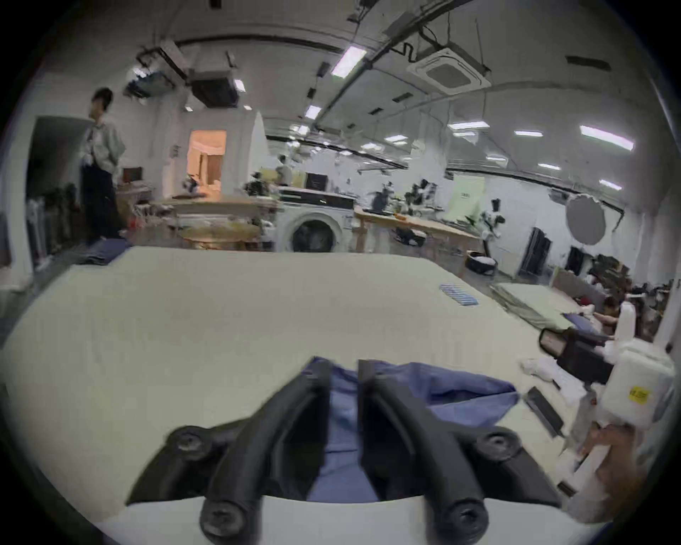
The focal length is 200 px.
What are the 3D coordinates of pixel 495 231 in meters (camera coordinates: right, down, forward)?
(3.009, -0.815, 3.142)

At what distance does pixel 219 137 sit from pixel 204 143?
19.58 inches

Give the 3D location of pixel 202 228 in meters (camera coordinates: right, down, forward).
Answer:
(-1.292, -0.418, 1.581)

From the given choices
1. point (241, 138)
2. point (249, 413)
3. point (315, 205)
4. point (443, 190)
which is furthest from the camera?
point (443, 190)

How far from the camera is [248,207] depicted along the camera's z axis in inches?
51.21

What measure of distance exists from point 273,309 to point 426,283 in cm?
67.8

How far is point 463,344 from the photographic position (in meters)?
0.50

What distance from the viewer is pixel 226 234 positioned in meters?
1.53

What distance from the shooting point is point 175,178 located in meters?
4.15

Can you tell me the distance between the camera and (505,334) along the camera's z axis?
1.844 feet

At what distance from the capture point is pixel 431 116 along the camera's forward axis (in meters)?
5.11

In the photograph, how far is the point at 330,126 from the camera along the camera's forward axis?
7204mm

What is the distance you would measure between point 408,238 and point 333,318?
164.23 inches

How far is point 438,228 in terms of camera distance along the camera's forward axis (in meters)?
1.88

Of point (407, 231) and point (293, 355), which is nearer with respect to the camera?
point (293, 355)

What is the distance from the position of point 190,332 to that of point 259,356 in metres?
0.18

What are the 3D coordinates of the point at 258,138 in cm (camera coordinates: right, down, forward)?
(-271.6, -443.5, 535.9)

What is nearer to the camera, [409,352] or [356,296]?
[409,352]

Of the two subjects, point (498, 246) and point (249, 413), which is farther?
point (498, 246)

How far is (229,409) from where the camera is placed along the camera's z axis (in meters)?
0.24

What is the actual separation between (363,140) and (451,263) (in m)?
7.04

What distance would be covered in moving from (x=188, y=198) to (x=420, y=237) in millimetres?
4363

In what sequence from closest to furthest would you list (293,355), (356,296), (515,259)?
(293,355) → (356,296) → (515,259)
